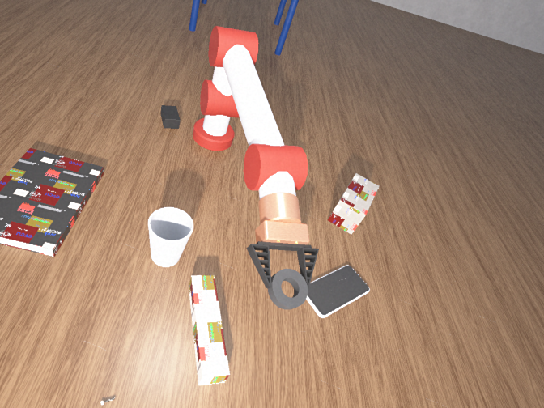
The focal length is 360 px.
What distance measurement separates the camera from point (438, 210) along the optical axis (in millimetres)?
1106

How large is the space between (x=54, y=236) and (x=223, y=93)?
1.657ft

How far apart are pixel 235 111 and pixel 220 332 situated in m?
0.555

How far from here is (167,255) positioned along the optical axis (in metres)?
0.643

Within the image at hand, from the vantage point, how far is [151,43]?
1307 mm

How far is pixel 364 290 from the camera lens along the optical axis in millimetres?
789

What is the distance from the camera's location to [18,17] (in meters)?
1.152

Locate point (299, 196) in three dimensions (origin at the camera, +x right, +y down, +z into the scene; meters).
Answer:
(0.071, -0.020, 0.953)

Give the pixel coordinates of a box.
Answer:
(207,331)

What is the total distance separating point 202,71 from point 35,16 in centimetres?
61.7

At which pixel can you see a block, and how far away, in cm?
(170, 116), 97.0 cm

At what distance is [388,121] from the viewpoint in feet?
4.690

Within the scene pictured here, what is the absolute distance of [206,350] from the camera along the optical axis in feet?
1.831

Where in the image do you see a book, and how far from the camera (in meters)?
(35, 202), 0.655 meters

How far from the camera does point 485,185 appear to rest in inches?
51.07

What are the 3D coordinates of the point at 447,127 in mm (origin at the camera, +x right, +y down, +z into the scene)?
(713, -313, 1554)

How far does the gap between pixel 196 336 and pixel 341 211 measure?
46.6cm

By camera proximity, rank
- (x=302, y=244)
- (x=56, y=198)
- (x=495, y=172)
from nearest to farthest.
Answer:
(x=302, y=244) → (x=56, y=198) → (x=495, y=172)

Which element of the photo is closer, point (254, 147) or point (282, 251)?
point (254, 147)

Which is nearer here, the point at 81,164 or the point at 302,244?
the point at 302,244
